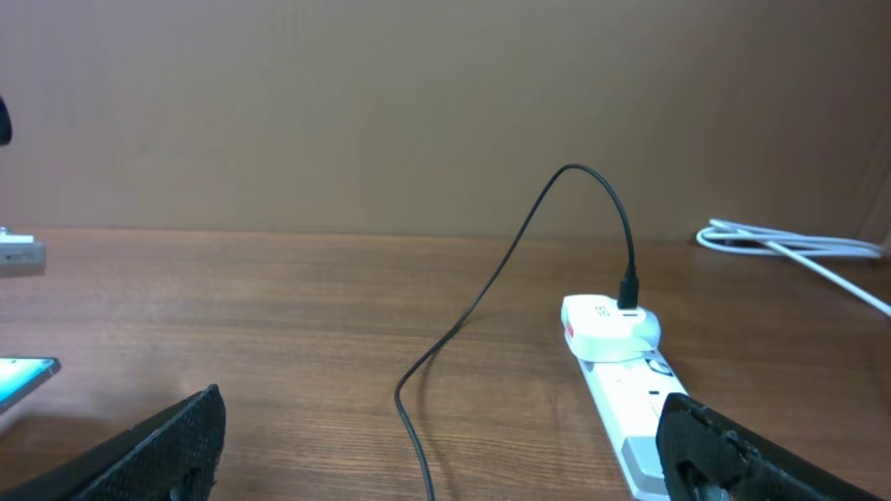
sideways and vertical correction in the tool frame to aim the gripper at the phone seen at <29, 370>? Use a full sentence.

To line the gripper up with the phone seen at <29, 370> in its own frame, it should move 290 millimetres left and 137 millimetres down.

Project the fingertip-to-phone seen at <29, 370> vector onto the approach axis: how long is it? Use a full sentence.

Only counting the approach direction, the phone seen at <29, 370> is forward of the fingertip plane by 176 millimetres.

